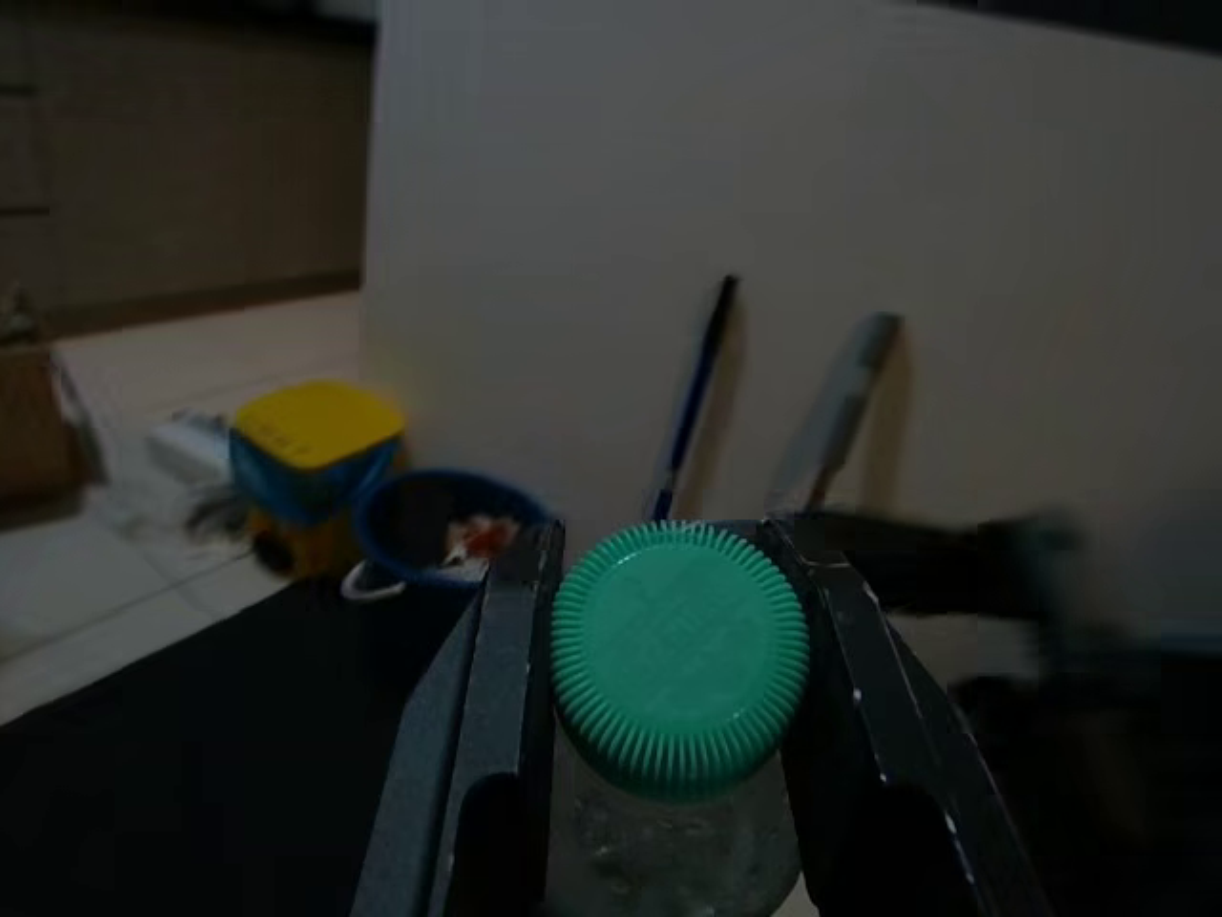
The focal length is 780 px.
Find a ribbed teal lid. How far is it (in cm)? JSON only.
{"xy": [680, 650], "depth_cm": 8.1}
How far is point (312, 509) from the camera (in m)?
1.205
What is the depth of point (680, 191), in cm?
91.0
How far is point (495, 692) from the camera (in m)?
0.073
